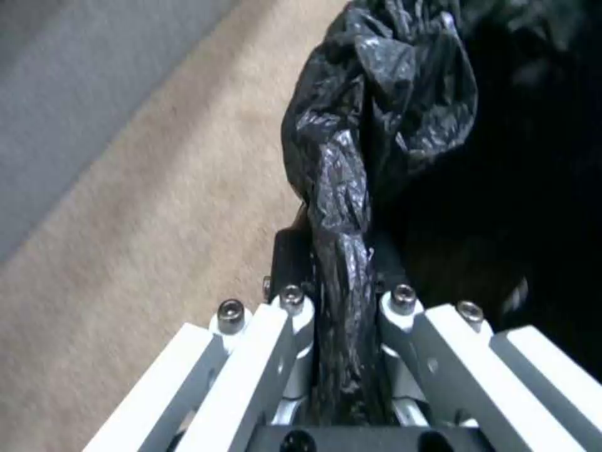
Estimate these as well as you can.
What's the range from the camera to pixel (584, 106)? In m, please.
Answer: Depth: 0.151 m.
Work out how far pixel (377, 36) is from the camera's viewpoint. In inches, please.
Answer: That's 4.9 in.
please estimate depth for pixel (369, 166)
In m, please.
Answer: Approximately 0.126 m.
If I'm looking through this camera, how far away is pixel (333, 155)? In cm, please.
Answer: Approximately 11.3 cm.
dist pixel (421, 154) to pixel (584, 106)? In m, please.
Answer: About 0.096 m.
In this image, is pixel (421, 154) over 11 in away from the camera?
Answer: No
